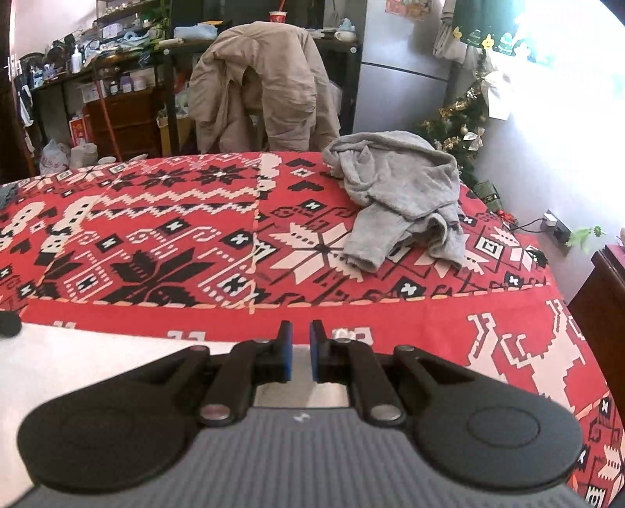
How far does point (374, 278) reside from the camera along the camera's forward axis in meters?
0.233

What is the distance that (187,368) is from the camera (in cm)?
7.3

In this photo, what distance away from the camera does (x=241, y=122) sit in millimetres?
998

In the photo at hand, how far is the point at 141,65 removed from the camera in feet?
3.858

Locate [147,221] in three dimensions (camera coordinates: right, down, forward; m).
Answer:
(-0.166, -0.039, 0.283)

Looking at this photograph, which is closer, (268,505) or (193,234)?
(268,505)

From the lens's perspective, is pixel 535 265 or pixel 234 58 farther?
pixel 234 58

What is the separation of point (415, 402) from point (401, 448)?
0.076 feet

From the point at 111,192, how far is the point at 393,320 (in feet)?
1.248

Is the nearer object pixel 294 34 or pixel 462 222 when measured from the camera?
pixel 462 222

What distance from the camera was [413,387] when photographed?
0.067 meters

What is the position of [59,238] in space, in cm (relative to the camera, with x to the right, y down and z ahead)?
(-28.2, -2.2, 25.2)

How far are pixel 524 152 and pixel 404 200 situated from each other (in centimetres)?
104.4

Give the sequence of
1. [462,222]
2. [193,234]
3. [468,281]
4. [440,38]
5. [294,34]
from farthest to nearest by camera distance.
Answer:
[440,38], [294,34], [462,222], [193,234], [468,281]

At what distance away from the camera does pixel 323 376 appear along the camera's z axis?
0.288 feet

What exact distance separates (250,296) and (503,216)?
1.123 meters

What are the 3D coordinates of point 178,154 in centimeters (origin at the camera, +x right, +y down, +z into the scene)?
(-68.3, -57.4, 144.9)

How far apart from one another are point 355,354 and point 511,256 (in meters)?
0.288

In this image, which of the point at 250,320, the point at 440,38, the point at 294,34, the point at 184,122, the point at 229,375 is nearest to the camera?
the point at 229,375

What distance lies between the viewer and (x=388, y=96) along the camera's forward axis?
49.74 inches

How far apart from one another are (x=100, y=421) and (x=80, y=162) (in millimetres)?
2012

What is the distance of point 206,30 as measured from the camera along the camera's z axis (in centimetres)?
102.6

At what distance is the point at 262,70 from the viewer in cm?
79.3
